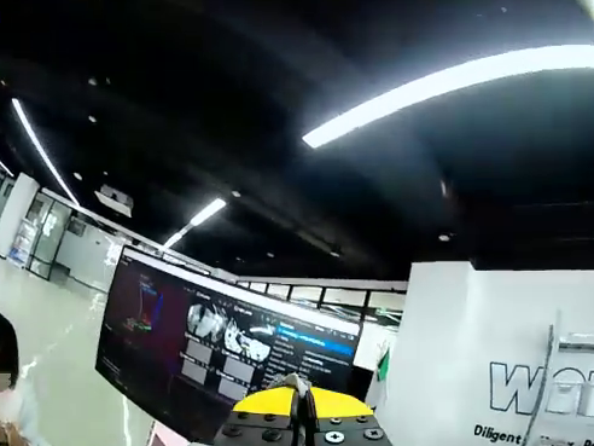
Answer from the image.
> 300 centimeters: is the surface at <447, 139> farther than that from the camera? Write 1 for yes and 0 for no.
0
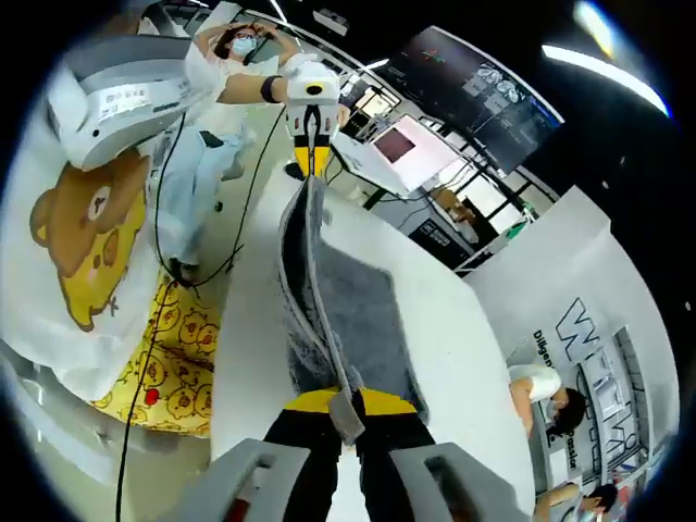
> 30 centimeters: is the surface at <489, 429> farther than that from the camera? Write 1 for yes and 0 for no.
1
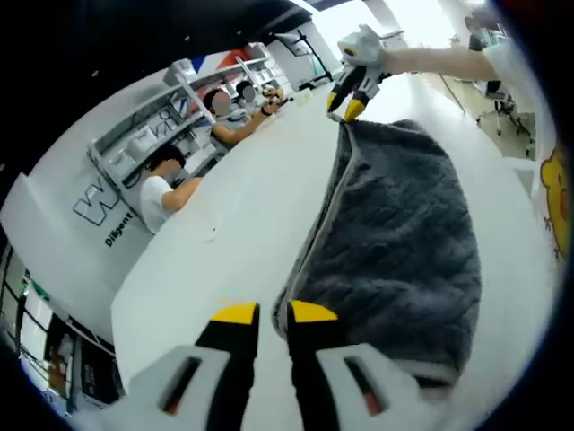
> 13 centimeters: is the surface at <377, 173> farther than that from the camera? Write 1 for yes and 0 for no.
1
